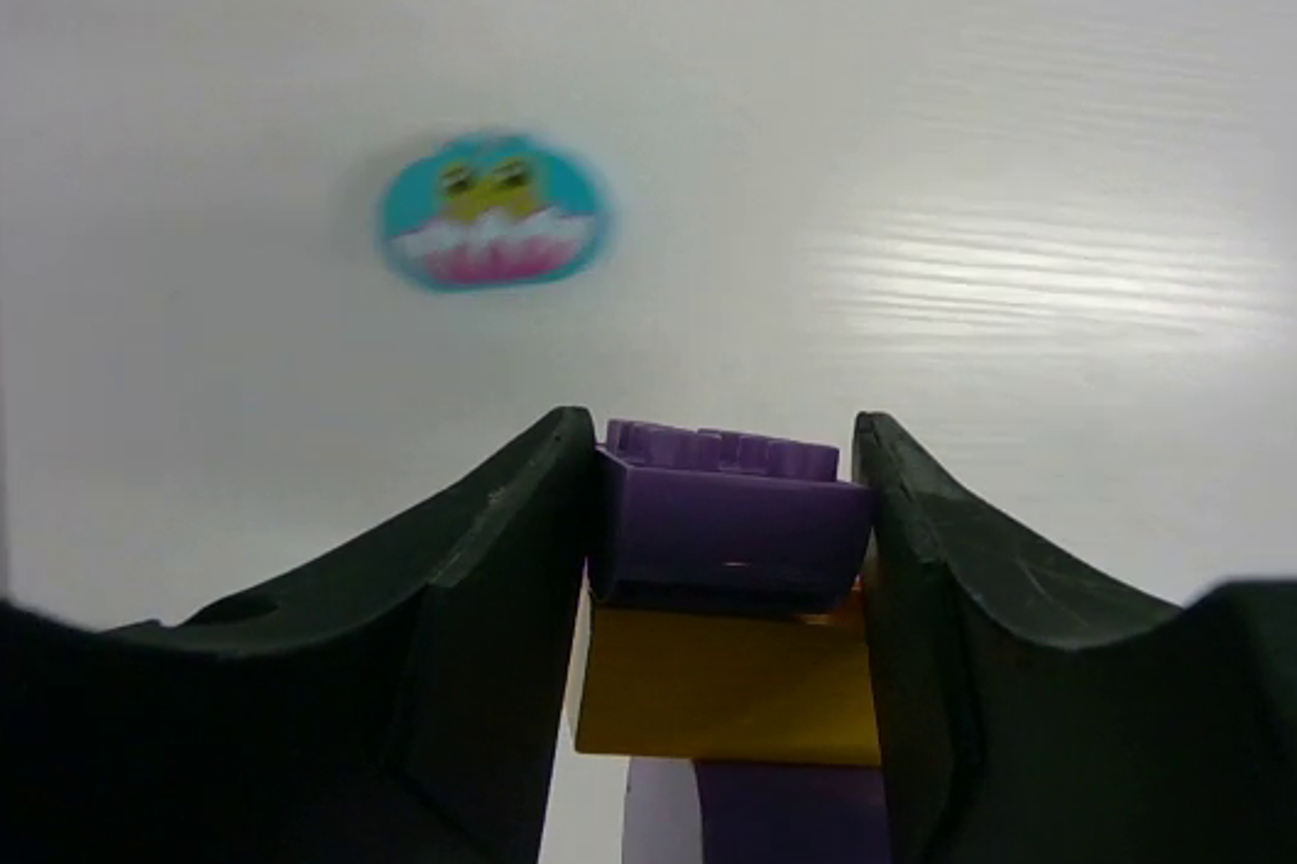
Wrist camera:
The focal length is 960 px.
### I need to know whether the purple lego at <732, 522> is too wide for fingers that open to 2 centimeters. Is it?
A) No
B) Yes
B

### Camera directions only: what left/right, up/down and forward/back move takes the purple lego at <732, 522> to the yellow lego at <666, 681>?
0.8 centimeters to the left / 2.0 centimeters down / 0.2 centimeters forward

